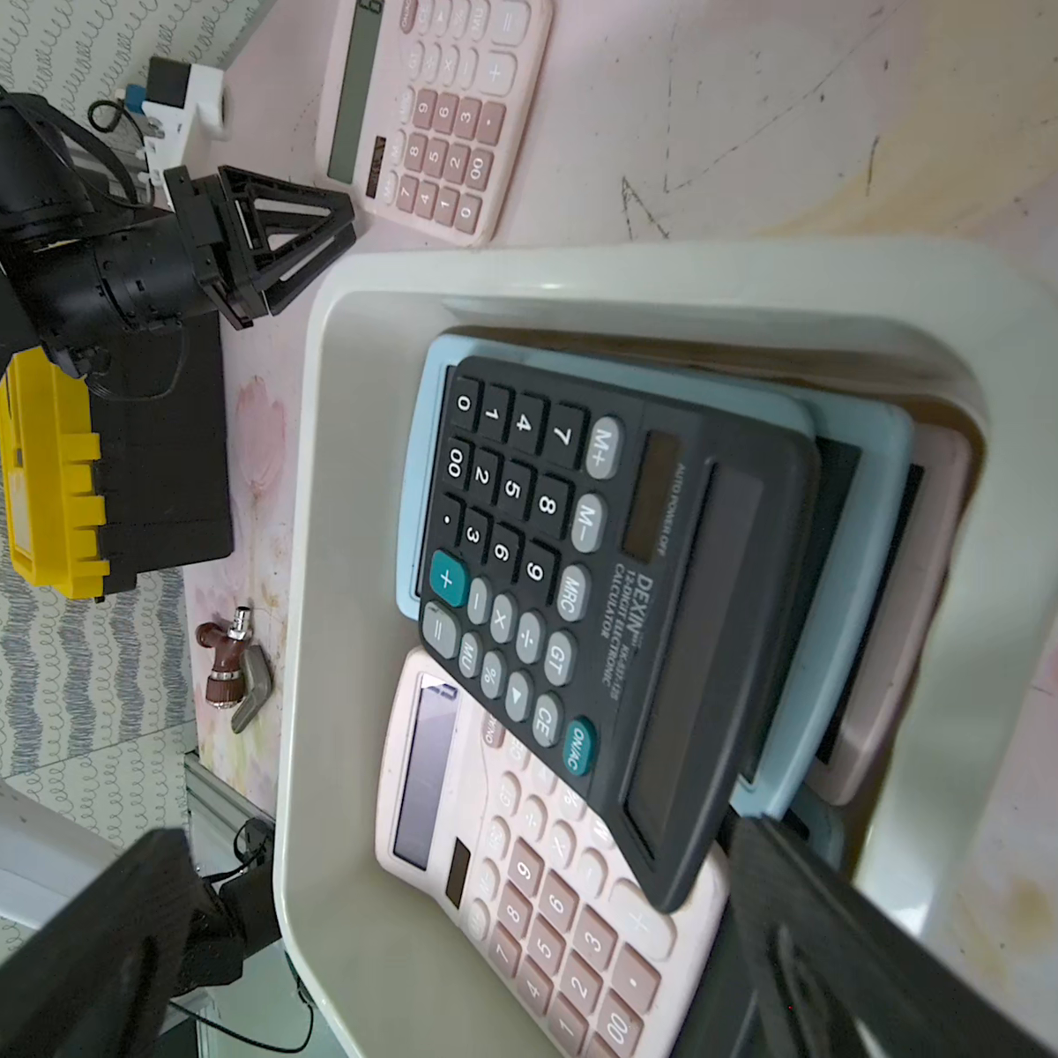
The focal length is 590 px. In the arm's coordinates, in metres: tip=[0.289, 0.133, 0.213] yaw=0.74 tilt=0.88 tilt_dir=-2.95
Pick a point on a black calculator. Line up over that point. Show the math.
Black calculator: at (618, 509)
Where the gripper would land: (681, 722)
Gap right in the picture ≈ -0.025 m
Gap up in the picture ≈ 0.050 m
Picture right, in the arm's axes = (cos(yaw), sin(yaw)) = (cos(0.74), sin(0.74)) = (0.738, 0.674)
Picture up, in the arm's axes = (-sin(yaw), cos(yaw)) = (-0.674, 0.738)
Move = gap right * picture right + gap up * picture up = -0.025 * (0.738, 0.674) + 0.050 * (-0.674, 0.738) = (-0.052, 0.020) m
New position = tip + move = (0.289, 0.133) + (-0.052, 0.020) = (0.237, 0.153) m
Distance to move = sqrt((-0.052)^2 + 0.020^2) = 0.056 m
Lined up to begin with (within 0.02 m)? 0.056 >= 0.02, so no
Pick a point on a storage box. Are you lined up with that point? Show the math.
Storage box: at (918, 321)
Where the gripper would land: (681, 722)
Gap right in the picture ≈ 0.049 m
Gap up in the picture ≈ 0.080 m
Picture right, in the arm's axes = (cos(yaw), sin(yaw)) = (cos(0.74), sin(0.74)) = (0.738, 0.674)
Picture up, in the arm's axes = (-sin(yaw), cos(yaw)) = (-0.674, 0.738)
Move = gap right * picture right + gap up * picture up = 0.049 * (0.738, 0.674) + 0.080 * (-0.674, 0.738) = (-0.018, 0.092) m
New position = tip + move = (0.289, 0.133) + (-0.018, 0.092) = (0.271, 0.225) m
Distance to move = sqrt((-0.018)^2 + 0.092^2) = 0.094 m
Lined up (within 0.02 m)? 0.094 >= 0.02, so no
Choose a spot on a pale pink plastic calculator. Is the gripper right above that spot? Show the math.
Pale pink plastic calculator: at (430, 63)
Where the gripper would land: (681, 722)
Gap right in the picture ≈ -0.200 m
Gap up in the picture ≈ 0.283 m
Picture right, in the arm's axes = (cos(yaw), sin(yaw)) = (cos(0.74), sin(0.74)) = (0.738, 0.674)
Picture up, in the arm's axes = (-sin(yaw), cos(yaw)) = (-0.674, 0.738)
Move = gap right * picture right + gap up * picture up = -0.200 * (0.738, 0.674) + 0.283 * (-0.674, 0.738) = (-0.338, 0.074) m
New position = tip + move = (0.289, 0.133) + (-0.338, 0.074) = (-0.049, 0.207) m
Distance to move = sqrt((-0.338)^2 + 0.074^2) = 0.346 m
Lined up (within 0.02 m)? 0.346 >= 0.02, so no
